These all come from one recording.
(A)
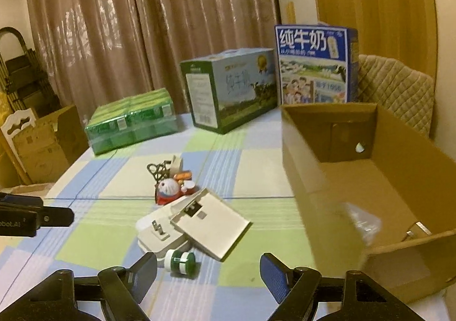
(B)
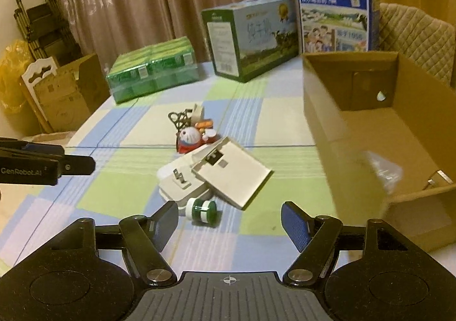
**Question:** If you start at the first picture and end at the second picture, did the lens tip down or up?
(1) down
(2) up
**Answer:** (1) down

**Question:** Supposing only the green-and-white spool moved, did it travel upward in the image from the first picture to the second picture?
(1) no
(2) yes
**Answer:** (2) yes

